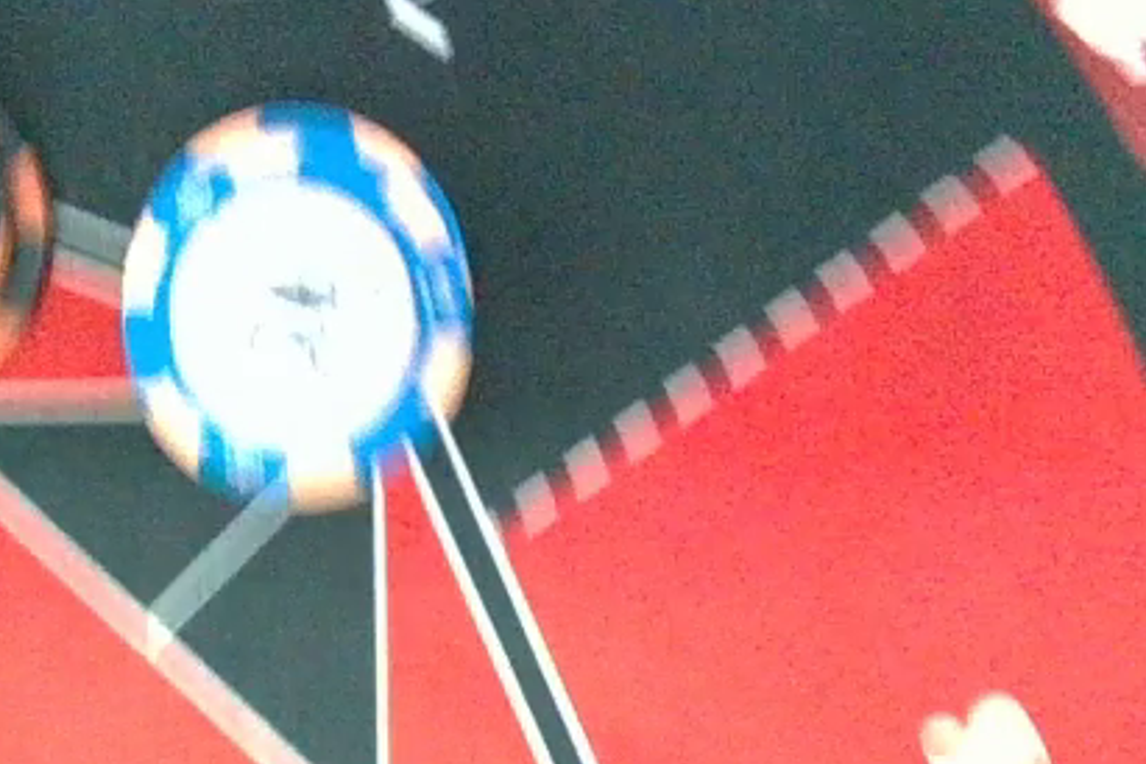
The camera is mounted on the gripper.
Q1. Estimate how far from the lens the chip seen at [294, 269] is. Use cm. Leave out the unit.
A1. 12.3

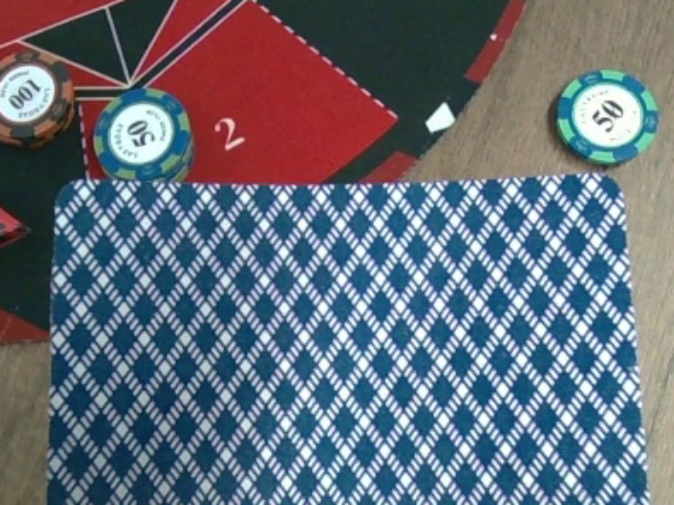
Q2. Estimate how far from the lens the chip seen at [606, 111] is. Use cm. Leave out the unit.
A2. 26.8

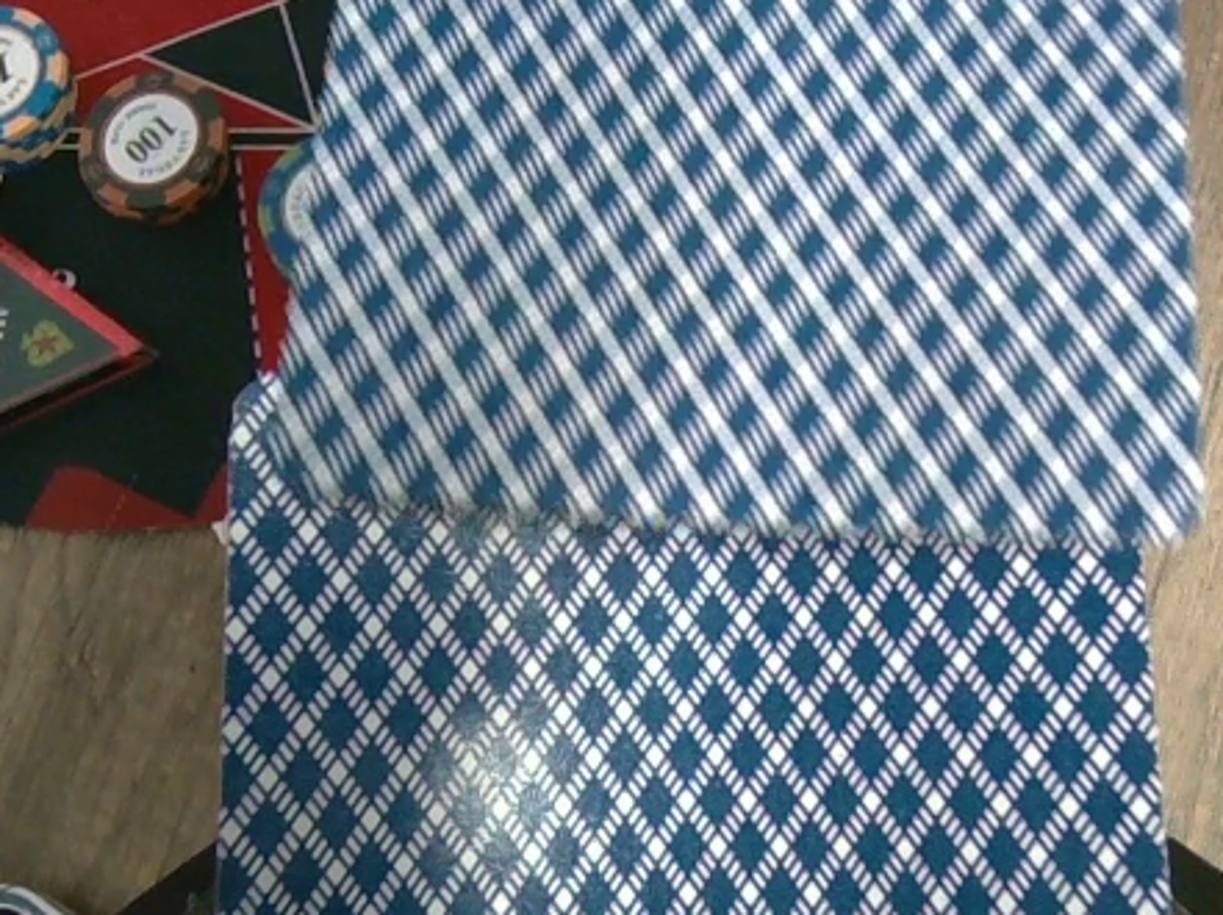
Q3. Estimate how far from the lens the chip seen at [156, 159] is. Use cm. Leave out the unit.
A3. 28.5

